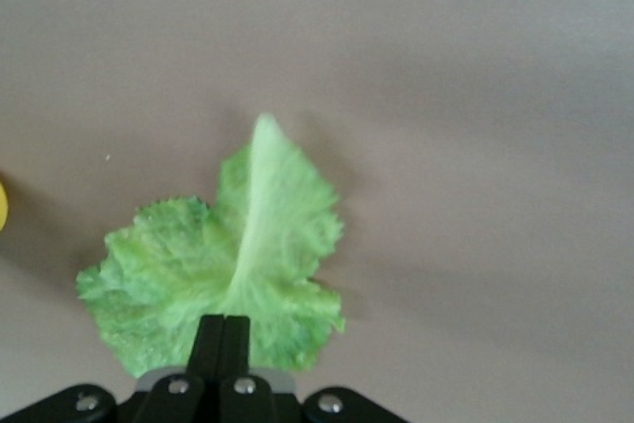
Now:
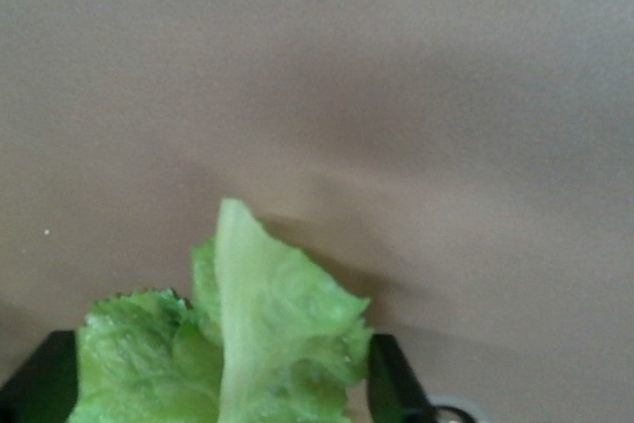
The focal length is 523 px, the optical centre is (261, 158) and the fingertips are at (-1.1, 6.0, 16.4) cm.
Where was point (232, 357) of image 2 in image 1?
[251, 221]
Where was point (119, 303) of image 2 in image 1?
[158, 207]
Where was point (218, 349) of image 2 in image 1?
[234, 230]
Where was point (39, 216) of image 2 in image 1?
[102, 146]
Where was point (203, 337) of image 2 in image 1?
[222, 225]
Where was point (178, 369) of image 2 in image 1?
[201, 250]
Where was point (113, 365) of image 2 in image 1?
[154, 250]
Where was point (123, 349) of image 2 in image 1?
[160, 240]
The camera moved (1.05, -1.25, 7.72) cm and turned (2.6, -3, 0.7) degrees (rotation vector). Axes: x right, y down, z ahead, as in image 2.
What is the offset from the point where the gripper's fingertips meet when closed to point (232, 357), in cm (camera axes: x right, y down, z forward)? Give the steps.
In image 1: (251, 221)
Lens distortion: small
Corrected for the turn = (251, 221) rotated by (-2.6, 3, -0.7) degrees = (279, 245)
Disparity in y = 245 - 357 = -112 px
Pixels from centre = 245 - 158 = 87 px
Depth = (focal length · move down - pixels from centre · move ahead) / disparity = (523 · (-1.25) - 87 · 7.72) / (-112) = (-653.75 - 671.64) / (-112) = -1325.39 / (-112) = 11.8 cm
Right of the camera = (x - centre x) · depth / focal length = (232 - 261) · 11.8 / 523 = -0.7 cm
Down from the camera = (y - centre y) · depth / focal length = (357 - 158) · 11.8 / 523 = 4.5 cm
From the fingertips = (right, down, depth) - fingertips = (-0.7, 4.5, 11.8) - (-1.1, 6.0, 16.4) = (0.4, -1.5, -4.6) cm
If I closed now, would that point be between the fingertips? no
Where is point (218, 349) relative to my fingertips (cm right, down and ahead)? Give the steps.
In image 1: (234, 230)
Lens distortion: small
Corrected for the turn = (234, 230) rotated by (-2.6, 3, -0.7) degrees = (262, 254)
Disparity in y = 254 - 349 = -95 px
Pixels from centre = 254 - 158 = 96 px
Depth = (focal length · move down - pixels from centre · move ahead) / disparity = (523 · (-1.25) - 96 · 7.72) / (-95) = (-653.75 - 741.12) / (-95) = -1394.87 / (-95) = 14.7 cm
Right of the camera = (x - centre x) · depth / focal length = (218 - 261) · 14.7 / 523 = -1.2 cm
Down from the camera = (y - centre y) · depth / focal length = (349 - 158) · 14.7 / 523 = 5.4 cm
From the fingertips = (right, down, depth) - fingertips = (-1.2, 5.4, 14.7) - (-1.1, 6.0, 16.4) = (-0.1, -0.6, -1.7) cm
If I closed now, would that point be between the fingertips? yes
